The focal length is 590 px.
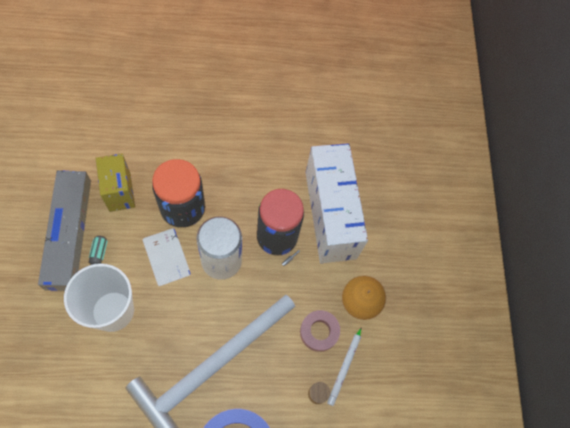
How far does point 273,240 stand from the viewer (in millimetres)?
919

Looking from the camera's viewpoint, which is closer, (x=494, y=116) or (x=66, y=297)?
(x=66, y=297)

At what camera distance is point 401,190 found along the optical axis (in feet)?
3.457

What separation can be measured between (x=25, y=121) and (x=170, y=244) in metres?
0.342

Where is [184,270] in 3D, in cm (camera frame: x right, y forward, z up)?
(-16.2, 97.3, -9.2)

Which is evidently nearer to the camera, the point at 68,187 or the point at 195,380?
the point at 195,380

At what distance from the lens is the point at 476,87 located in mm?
1147

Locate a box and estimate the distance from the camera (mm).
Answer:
(115,182), 944 mm

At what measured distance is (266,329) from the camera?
931mm

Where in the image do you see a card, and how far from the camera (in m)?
(166, 257), 0.979 m

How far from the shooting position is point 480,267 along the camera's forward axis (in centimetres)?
101.0

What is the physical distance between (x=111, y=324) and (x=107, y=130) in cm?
37.7

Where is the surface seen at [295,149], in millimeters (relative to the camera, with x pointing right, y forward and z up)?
(19, 1069, 116)

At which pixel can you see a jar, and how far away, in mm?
[179,193], 898 mm

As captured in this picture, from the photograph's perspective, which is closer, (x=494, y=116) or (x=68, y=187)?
(x=68, y=187)

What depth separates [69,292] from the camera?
848mm

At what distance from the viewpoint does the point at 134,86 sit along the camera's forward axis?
3.588 ft

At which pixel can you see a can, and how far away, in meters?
(220, 247), 0.865 meters

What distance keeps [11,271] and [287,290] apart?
1.430 ft

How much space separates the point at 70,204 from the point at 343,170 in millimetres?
438

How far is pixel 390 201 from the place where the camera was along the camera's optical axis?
104.4 centimetres
